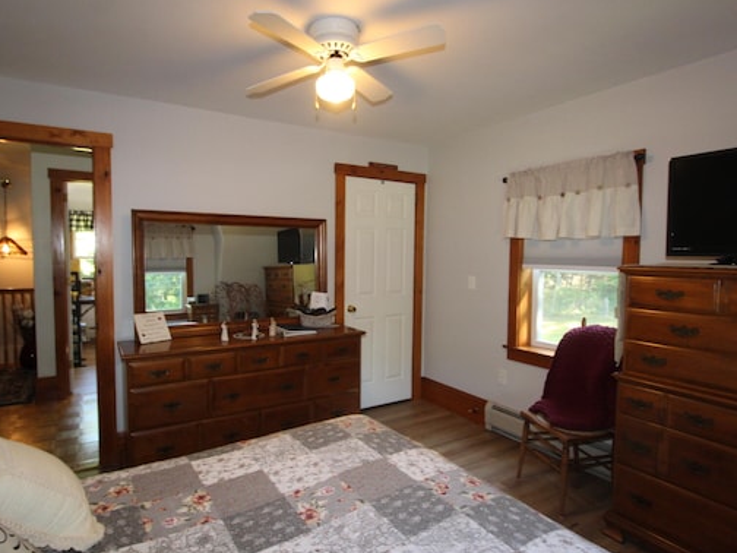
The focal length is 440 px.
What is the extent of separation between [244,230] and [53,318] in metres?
2.30

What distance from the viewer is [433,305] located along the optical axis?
419 cm

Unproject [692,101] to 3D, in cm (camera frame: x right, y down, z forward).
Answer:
(174, -94, 246)

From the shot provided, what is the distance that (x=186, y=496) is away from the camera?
1390 mm

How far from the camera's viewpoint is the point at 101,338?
2.80 metres

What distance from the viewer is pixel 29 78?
253 cm

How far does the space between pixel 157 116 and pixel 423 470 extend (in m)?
2.81

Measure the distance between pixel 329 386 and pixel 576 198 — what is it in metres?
2.14

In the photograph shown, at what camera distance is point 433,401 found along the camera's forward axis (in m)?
4.16

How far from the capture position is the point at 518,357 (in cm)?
338

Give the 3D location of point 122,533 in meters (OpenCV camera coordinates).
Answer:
(-0.70, 0.72, 1.20)

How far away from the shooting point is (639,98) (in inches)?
105

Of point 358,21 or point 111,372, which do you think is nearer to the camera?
point 358,21

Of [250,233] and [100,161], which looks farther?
[250,233]

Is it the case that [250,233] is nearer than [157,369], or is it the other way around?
[157,369]

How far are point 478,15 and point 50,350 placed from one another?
4.49m

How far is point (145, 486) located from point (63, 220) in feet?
11.6

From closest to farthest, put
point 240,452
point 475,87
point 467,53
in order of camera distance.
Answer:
point 240,452 < point 467,53 < point 475,87

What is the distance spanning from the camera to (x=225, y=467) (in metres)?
1.58

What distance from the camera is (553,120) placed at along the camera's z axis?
314 cm

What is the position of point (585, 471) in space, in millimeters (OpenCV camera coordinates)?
(1410, 1273, 2897)

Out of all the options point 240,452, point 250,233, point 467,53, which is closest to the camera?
point 240,452

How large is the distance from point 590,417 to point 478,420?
1.29 meters
